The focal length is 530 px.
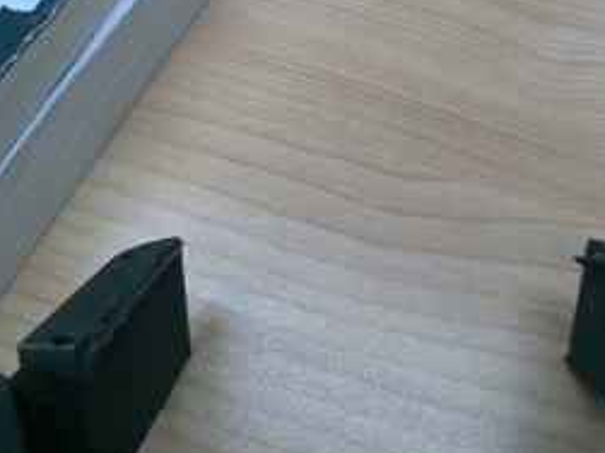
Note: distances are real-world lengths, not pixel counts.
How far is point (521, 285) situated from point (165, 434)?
0.249 ft

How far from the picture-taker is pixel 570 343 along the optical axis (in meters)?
0.097

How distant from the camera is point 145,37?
133 mm

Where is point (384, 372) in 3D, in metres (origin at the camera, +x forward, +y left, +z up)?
(0.100, -0.016, -0.028)

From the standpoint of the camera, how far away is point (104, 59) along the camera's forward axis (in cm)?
12.2

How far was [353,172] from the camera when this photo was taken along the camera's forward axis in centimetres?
12.3

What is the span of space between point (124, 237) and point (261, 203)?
3.1 centimetres

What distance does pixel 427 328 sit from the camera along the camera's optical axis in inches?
4.07

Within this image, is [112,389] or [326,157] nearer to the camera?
[112,389]

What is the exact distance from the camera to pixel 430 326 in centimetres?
10.3

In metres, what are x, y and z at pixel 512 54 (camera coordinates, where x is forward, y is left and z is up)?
(0.139, -0.057, 0.047)

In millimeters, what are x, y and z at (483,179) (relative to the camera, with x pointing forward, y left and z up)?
(120, -42, 11)

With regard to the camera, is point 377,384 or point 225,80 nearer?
point 377,384

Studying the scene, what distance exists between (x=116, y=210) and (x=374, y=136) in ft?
0.206

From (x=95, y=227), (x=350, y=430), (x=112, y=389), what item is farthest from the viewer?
(x=95, y=227)

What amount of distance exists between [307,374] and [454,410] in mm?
28

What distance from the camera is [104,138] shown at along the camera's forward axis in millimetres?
129

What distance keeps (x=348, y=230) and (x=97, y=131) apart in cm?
6.3

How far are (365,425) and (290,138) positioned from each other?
0.069m

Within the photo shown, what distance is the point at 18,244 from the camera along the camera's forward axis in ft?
0.368

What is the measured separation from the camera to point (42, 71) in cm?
10.8

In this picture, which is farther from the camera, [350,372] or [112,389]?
[350,372]

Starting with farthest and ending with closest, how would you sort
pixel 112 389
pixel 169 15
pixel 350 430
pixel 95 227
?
pixel 169 15, pixel 95 227, pixel 350 430, pixel 112 389
